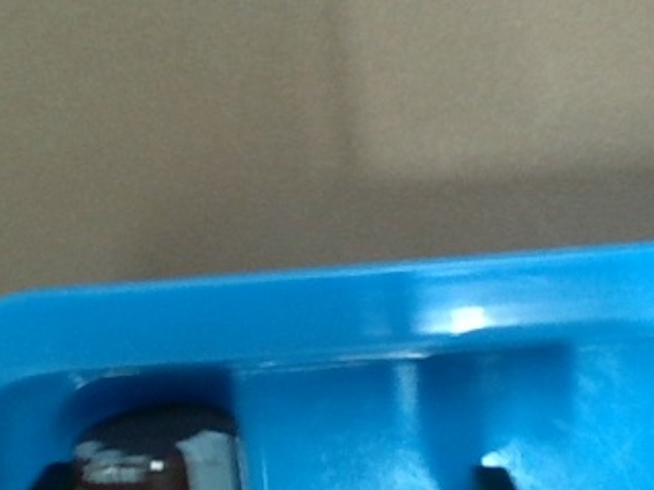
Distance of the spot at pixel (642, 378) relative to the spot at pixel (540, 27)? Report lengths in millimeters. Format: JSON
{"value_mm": 71}
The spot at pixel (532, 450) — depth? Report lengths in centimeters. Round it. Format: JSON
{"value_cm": 16}
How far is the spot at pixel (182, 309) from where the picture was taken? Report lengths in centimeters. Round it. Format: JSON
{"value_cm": 12}
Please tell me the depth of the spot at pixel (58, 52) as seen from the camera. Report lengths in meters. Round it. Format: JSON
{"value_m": 0.15}
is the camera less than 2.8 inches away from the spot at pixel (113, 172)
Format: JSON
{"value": false}
